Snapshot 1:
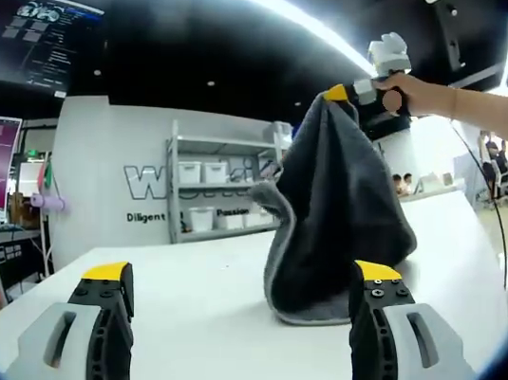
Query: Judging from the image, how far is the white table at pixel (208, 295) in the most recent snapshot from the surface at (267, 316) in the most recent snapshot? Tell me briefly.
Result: 0.4 ft
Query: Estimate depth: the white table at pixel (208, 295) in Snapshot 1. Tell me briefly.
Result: Maybe 1.0 ft.
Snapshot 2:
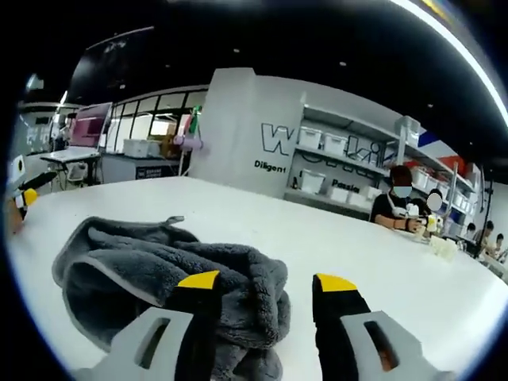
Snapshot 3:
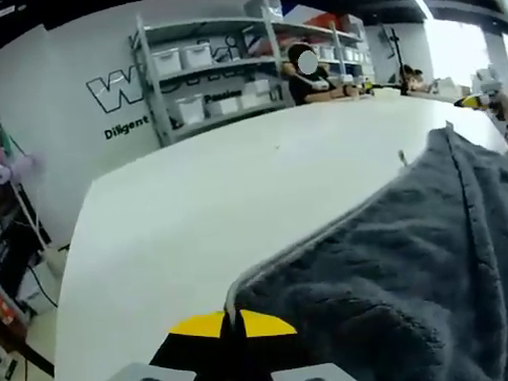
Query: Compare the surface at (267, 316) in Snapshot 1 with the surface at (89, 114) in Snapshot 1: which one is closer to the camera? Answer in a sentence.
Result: I'd say the surface at (267, 316) in Snapshot 1.
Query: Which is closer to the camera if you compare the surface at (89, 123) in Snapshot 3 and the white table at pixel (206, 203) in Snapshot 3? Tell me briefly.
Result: Going with the white table at pixel (206, 203) in Snapshot 3.
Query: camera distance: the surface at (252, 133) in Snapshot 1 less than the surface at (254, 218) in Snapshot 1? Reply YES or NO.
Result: NO.
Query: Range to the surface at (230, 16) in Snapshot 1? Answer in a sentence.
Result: That's 5.0 ft.
